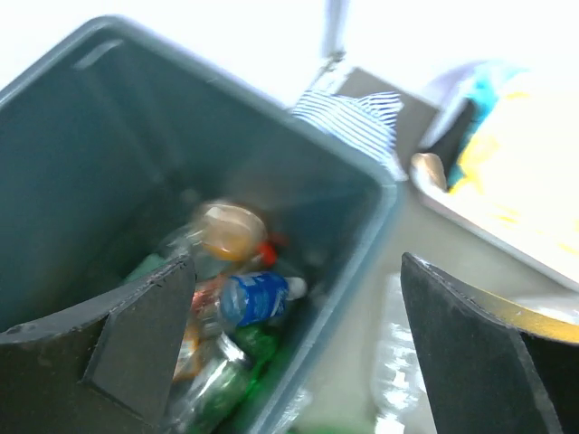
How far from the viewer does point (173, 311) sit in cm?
12.4

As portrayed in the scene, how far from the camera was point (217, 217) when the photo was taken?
50.6 centimetres

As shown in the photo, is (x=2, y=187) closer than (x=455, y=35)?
Yes

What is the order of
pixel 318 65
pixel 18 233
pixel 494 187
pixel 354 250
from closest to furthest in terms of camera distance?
pixel 354 250
pixel 18 233
pixel 494 187
pixel 318 65

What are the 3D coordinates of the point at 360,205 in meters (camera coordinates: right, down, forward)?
(0.047, -0.009, 0.252)

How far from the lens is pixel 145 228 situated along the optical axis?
46.6 centimetres

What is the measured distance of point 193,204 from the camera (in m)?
0.521

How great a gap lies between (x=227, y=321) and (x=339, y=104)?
41.5 centimetres

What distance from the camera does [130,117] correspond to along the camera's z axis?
33.1 cm

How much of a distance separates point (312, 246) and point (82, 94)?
0.259 m

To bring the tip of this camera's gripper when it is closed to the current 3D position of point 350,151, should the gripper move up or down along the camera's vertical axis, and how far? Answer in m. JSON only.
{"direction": "up", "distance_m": 0.062}

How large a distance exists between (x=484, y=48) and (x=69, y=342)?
660 mm

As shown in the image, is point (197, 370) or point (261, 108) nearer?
point (261, 108)

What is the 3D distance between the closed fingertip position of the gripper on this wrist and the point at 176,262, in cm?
4.8

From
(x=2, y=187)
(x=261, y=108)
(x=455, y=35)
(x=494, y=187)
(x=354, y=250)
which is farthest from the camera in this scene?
(x=455, y=35)

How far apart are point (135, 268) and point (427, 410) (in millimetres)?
451

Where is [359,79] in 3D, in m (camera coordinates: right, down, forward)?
(0.127, -0.269, 0.683)

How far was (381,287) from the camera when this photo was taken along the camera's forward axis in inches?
21.29

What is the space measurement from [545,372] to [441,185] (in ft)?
1.483

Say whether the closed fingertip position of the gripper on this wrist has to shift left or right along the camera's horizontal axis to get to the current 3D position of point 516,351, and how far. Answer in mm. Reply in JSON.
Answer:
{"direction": "right", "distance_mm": 43}

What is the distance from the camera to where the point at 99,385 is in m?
0.080

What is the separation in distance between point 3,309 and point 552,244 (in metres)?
0.614

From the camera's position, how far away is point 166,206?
0.478 meters

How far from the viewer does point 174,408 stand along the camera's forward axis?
443 millimetres

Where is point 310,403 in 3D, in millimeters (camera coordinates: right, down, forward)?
(23, 257, 486)

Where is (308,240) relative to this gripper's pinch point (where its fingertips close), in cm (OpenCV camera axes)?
(1.4, 0.7, 24.4)

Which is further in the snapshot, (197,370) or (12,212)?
(197,370)
